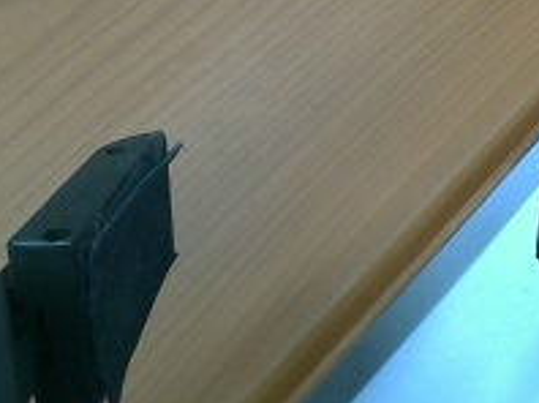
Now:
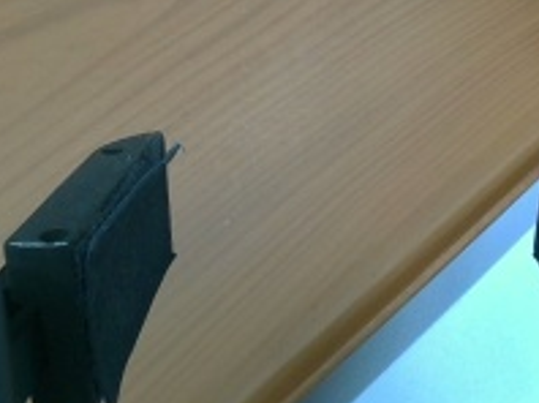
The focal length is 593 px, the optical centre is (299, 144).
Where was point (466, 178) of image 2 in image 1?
[432, 173]
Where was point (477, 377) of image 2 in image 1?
[455, 402]
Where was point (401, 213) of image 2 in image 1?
[360, 221]
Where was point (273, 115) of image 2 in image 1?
[208, 118]
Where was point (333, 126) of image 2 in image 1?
[277, 125]
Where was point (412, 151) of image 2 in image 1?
[369, 146]
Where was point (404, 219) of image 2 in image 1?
[363, 227]
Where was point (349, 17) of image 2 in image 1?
out of view
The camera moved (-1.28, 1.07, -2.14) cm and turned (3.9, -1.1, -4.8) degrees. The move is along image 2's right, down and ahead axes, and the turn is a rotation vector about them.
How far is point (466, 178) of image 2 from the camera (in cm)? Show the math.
Same point in image 1: (432, 173)
Lens distortion: small
Without the rotation = (432, 173) rotated by (-3.9, 1.1, 4.8) degrees = (440, 225)
Parallax in y = 225 - 178 = 47 px
Pixels from centre = 225 - 144 = 81 px
Depth = (focal length * move down - pixels from centre * move ahead) / parallax = (593 * 1.07 - 81 * (-2.14)) / 47 = (634.51 - (-173.34)) / 47 = 807.85 / 47 = 17.2 cm
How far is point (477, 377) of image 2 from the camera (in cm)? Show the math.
Same point in image 1: (455, 402)
Lens distortion: small
Without the rotation = (455, 402) rotated by (-3.9, 1.1, 4.8) degrees = (448, 466)
Parallax in y = 466 - 377 = 89 px
Pixels from centre = 466 - 144 = 322 px
Depth = (focal length * move down - pixels from centre * move ahead) / parallax = (593 * 1.07 - 322 * (-2.14)) / 89 = (634.51 - (-689.08)) / 89 = 1323.59 / 89 = 14.9 cm
